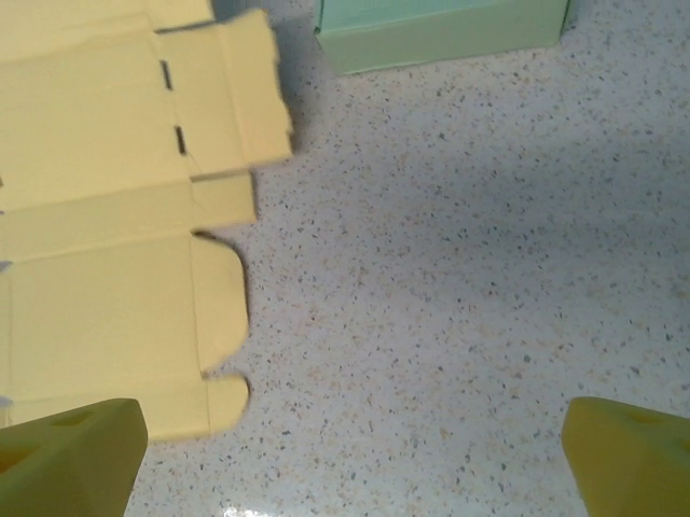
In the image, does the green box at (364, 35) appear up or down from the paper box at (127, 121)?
Up
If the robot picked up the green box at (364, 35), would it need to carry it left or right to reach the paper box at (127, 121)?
Left
